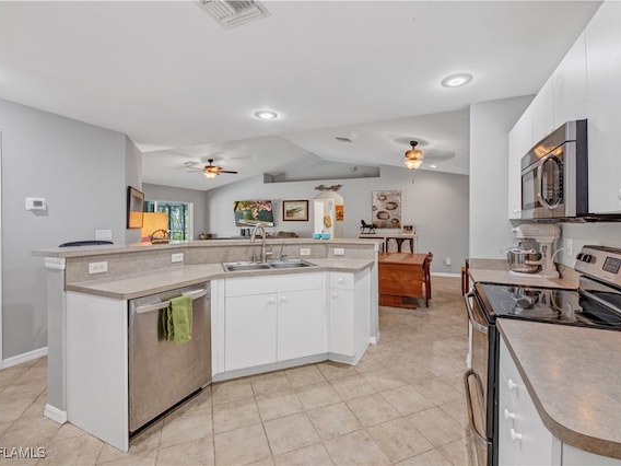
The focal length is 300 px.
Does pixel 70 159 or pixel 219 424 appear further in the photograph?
pixel 70 159

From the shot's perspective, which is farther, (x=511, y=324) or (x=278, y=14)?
(x=278, y=14)

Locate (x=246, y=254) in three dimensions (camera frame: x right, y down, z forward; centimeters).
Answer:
(-63, 21, 298)

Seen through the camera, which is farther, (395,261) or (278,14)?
(395,261)

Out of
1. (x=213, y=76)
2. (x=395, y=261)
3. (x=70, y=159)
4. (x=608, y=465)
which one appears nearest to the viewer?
(x=608, y=465)

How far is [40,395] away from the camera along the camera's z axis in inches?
88.6

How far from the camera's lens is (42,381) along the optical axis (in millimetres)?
2475

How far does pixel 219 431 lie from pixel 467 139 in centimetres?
436

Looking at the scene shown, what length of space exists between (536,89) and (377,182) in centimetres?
536

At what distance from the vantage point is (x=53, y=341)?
1.90 meters

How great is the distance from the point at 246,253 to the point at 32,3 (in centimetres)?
211

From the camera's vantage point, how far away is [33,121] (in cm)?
292

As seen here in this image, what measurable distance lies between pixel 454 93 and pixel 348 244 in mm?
1674

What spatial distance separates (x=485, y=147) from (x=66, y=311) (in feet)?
11.2

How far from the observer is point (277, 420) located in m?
1.89

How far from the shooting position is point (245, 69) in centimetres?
220

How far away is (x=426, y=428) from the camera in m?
1.79

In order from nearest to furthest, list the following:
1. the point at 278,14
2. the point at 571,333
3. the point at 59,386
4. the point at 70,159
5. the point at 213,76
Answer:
1. the point at 571,333
2. the point at 278,14
3. the point at 59,386
4. the point at 213,76
5. the point at 70,159

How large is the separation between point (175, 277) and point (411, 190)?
642 cm

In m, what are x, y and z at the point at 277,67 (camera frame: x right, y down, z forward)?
(-0.24, -1.19, 2.16)

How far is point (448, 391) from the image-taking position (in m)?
2.20

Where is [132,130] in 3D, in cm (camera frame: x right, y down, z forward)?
(-210, -121, 362)

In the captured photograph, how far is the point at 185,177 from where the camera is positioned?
322 inches
